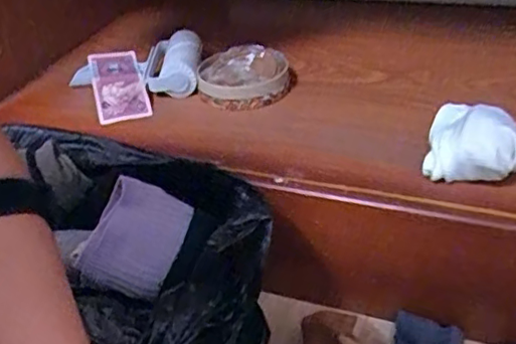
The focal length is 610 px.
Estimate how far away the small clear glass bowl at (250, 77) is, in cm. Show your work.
Endpoints: (196, 77), (291, 77)
Actual size ≈ 10.8 cm
Apparent size = 291 - 196 = 95 px
Depth = focal length * actual size / apparent size = 610 * 10.8 / 95 = 69.3 cm
